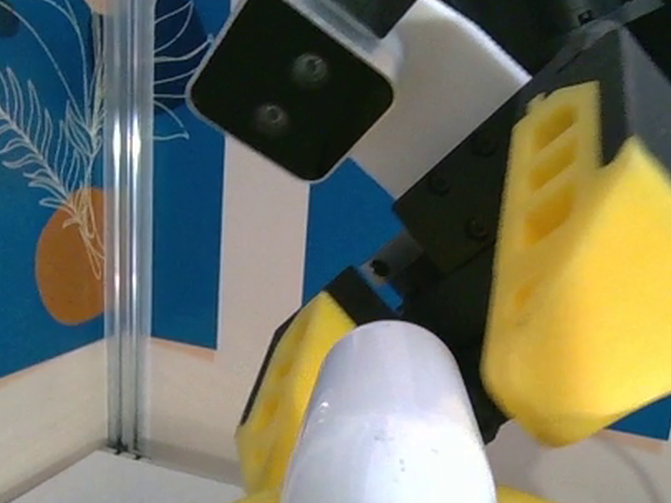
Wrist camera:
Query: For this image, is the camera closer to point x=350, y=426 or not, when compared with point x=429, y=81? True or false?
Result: true
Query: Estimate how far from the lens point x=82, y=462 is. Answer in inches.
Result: Its depth is about 30.8 in.
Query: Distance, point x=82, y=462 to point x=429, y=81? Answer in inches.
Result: 29.7 in
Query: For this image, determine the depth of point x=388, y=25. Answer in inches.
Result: 5.9 in.
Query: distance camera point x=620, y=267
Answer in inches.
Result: Point x=620, y=267 sits about 3.2 in away.
